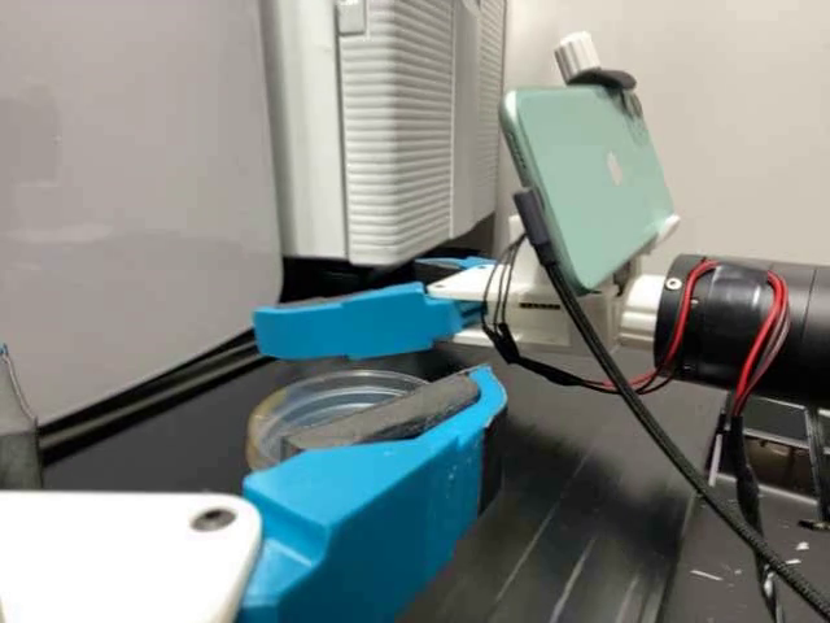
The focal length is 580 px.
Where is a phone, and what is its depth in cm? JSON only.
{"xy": [590, 181], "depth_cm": 22.5}
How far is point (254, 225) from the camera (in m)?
0.40
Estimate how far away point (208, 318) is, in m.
0.37
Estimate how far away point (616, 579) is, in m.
0.20
